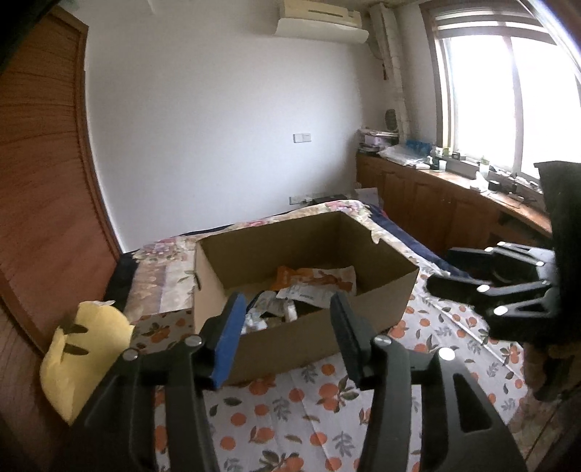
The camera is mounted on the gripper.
The z-distance from the camera to the point at [380, 141] is 1838 millimetres.
The z-distance from the camera to the point at [289, 243] is 462 millimetres.
The extra depth of the point at [261, 284] over the point at [158, 403] is 241 millimetres.
